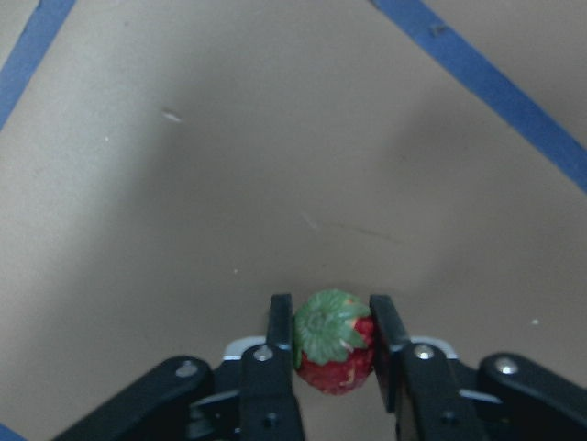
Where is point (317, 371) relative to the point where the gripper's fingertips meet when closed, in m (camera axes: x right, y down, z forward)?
(-0.006, 0.010, -0.024)

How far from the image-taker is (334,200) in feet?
0.491

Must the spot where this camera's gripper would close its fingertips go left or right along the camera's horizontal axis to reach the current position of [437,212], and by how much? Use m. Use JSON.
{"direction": "right", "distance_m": 0.036}

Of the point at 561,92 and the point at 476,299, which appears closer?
the point at 561,92

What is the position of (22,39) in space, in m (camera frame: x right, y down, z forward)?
(-0.093, -0.060, 0.142)

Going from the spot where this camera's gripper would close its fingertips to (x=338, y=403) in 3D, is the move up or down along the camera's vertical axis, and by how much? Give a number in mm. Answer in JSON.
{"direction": "down", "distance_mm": 36}

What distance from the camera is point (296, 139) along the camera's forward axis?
145mm

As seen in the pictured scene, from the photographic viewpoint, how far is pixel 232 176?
0.150 meters

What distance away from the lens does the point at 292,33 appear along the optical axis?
0.136m

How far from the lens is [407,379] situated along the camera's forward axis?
4.05 inches

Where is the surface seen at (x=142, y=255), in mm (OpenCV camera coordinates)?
(-59, 14, 161)

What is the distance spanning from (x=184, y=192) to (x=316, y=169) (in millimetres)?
48

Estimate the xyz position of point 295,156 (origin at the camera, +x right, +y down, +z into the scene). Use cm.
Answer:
(-0.2, -2.1, 14.6)

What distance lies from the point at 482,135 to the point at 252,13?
0.084 m

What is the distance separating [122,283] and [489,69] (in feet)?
0.491

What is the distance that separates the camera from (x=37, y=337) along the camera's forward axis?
0.175 m

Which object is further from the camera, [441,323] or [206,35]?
[441,323]

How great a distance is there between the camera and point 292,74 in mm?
139

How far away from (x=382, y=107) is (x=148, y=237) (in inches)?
3.76

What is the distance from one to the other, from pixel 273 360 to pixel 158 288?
0.239 ft

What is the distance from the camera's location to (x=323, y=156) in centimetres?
14.6

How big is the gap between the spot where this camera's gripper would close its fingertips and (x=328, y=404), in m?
0.039

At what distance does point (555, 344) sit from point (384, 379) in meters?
0.075

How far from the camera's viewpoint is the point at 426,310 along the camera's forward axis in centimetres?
15.8
